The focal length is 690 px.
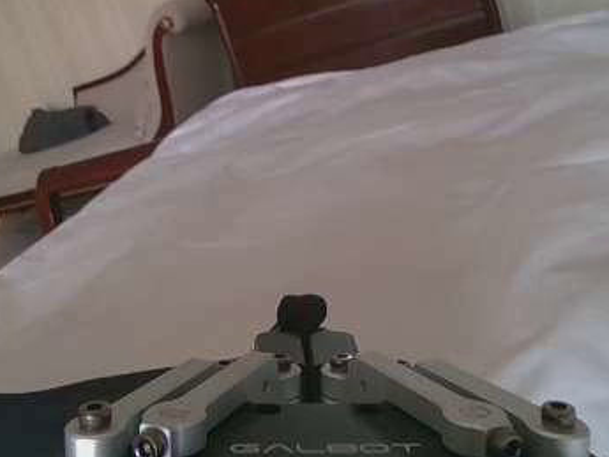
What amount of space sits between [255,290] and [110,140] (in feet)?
9.419

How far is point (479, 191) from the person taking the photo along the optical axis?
61.1cm

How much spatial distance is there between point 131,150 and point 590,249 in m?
1.363

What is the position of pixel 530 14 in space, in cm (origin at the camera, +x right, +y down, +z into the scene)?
(100.2, -95.2, 306.4)

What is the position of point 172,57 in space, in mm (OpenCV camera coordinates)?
(-565, -732, 2886)

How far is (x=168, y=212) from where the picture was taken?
827 millimetres

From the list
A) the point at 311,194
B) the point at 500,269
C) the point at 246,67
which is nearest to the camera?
the point at 500,269

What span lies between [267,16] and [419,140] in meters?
2.285

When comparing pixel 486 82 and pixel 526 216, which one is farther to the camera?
pixel 486 82

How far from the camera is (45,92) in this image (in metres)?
3.962

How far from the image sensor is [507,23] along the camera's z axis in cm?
310.5

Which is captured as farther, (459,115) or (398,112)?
(398,112)

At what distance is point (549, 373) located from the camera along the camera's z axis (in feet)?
1.223

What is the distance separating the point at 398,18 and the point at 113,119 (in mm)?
1737

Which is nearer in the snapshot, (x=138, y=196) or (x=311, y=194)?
(x=311, y=194)

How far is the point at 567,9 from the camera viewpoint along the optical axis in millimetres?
3014

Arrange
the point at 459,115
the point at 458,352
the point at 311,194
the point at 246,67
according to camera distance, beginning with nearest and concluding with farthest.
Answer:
the point at 458,352, the point at 311,194, the point at 459,115, the point at 246,67

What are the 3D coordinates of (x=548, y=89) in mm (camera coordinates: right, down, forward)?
(283, -164, 811)

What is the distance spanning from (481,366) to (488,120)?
0.460m

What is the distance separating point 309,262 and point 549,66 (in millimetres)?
565

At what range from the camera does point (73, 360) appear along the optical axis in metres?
0.547

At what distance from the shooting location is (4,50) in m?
3.925

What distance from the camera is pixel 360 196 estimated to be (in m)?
0.693
